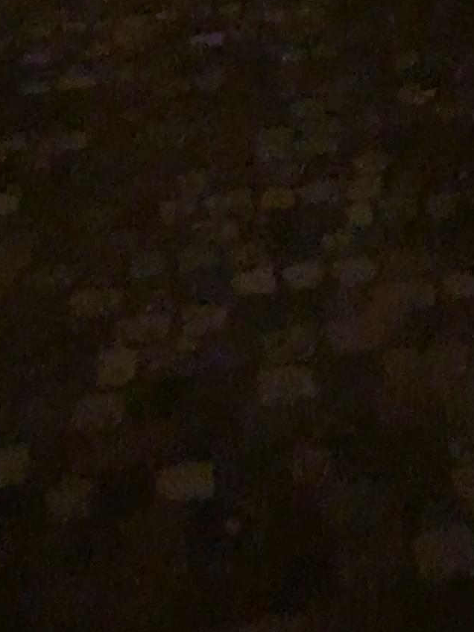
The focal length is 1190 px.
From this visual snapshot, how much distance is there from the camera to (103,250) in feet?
7.61

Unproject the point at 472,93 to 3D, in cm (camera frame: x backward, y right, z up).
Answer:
(-276, 56, 52)

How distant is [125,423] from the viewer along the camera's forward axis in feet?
6.22

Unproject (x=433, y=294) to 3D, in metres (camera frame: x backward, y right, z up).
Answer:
(-2.11, 0.35, 0.04)

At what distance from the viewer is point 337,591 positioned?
1.60 meters

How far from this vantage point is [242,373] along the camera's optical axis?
1.96 m

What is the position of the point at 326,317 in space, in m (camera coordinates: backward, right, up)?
(-2.07, 0.16, 0.00)

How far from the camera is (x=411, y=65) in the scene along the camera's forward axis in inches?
115

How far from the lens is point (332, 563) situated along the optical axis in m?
1.63

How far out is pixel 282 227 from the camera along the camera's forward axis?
2.33 metres

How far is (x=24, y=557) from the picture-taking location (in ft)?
5.54

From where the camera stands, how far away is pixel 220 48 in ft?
10.1
